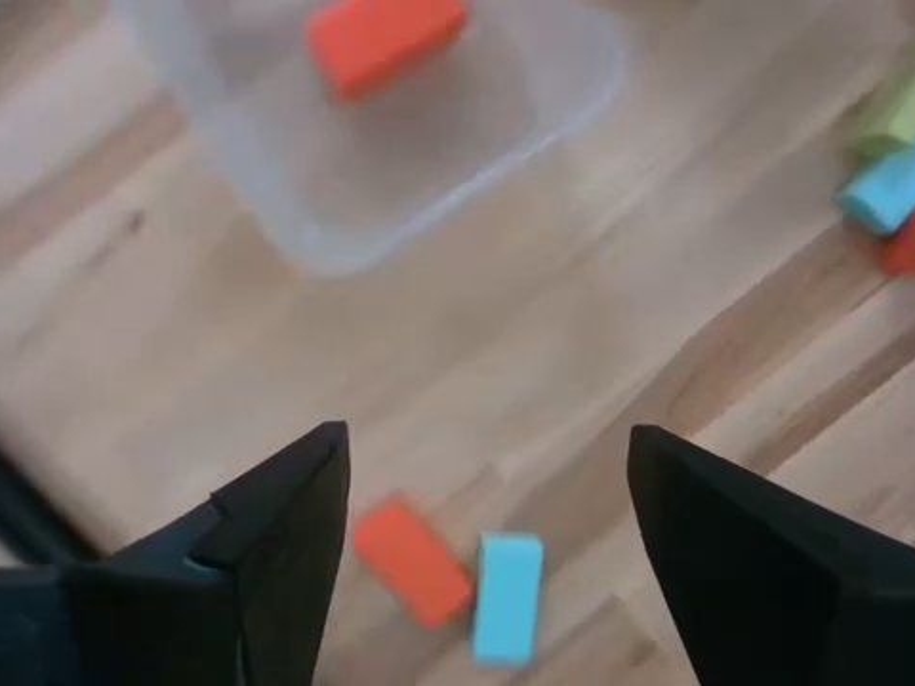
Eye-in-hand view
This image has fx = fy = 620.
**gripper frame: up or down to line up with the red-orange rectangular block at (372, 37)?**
up

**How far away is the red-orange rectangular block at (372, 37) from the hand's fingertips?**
about 201 mm

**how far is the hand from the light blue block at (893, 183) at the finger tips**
about 296 mm

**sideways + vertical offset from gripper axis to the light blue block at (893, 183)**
205 mm right / 29 mm up

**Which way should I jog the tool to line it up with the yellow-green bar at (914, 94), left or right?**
right

